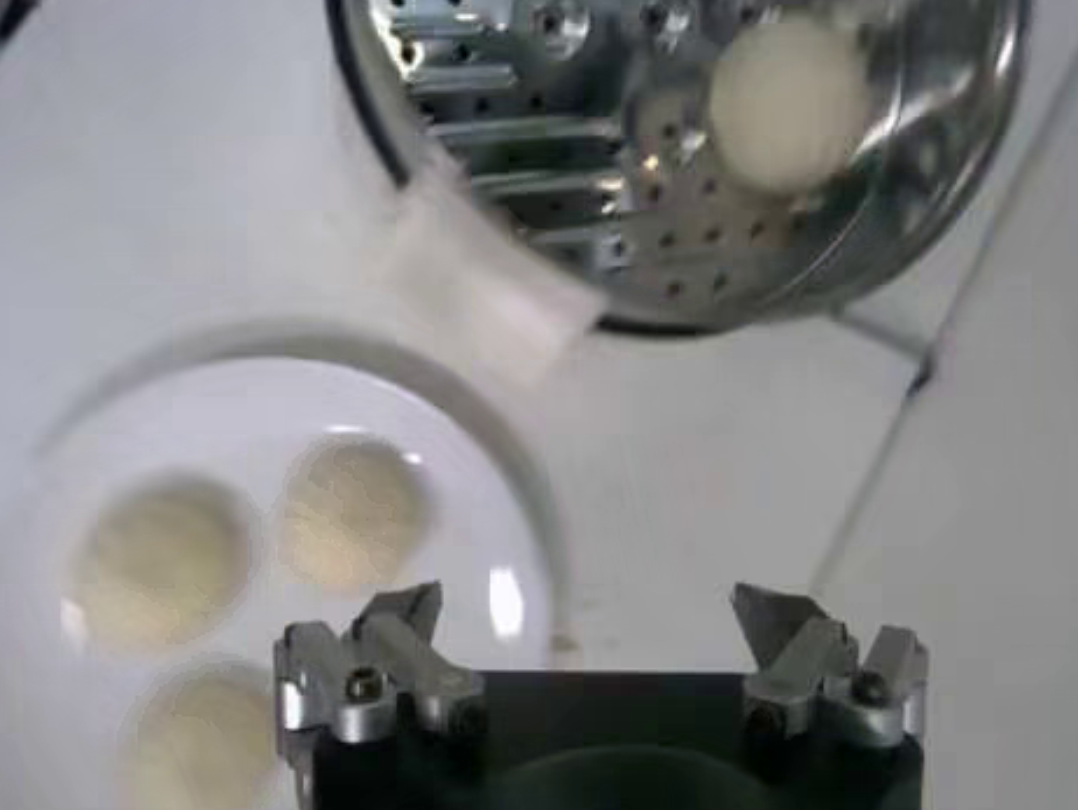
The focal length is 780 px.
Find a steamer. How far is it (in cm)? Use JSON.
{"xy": [920, 148], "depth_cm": 33.8}
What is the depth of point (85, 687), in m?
0.419
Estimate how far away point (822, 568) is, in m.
0.558
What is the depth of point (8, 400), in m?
0.409
